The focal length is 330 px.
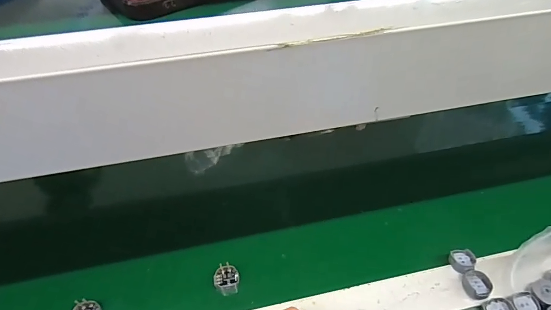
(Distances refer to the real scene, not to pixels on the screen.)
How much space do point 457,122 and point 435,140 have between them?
79mm

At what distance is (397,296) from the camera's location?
37.0 centimetres

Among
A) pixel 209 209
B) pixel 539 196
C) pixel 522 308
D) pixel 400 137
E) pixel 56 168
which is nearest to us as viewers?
pixel 56 168

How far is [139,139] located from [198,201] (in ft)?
1.534

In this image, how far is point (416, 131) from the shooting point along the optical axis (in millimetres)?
1025

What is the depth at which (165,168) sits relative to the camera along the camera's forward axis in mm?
736

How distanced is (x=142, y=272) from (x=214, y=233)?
24.9cm

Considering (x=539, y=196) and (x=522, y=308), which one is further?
(x=539, y=196)

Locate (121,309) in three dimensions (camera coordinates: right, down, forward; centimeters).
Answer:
(-18.3, 18.5, 39.6)

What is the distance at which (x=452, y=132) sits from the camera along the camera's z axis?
3.273 feet

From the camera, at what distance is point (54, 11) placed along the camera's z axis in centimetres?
29.7

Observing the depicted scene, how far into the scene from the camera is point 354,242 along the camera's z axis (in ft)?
1.417

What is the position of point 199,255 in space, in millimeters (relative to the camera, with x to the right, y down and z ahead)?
(-96, 127, 421)

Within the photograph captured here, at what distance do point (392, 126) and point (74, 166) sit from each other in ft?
3.228

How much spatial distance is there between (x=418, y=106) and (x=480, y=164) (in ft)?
2.842

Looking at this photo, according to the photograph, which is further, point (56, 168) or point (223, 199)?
point (223, 199)

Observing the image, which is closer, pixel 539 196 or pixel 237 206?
pixel 539 196

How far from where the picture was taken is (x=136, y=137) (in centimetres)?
18.2

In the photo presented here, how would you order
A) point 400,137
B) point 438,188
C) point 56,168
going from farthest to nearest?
point 400,137, point 438,188, point 56,168

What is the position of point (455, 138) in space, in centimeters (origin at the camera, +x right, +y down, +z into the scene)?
(54.1, -4.8, 99.7)

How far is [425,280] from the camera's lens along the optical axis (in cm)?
38.1

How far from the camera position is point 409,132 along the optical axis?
103.2cm

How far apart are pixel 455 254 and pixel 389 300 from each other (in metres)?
0.104
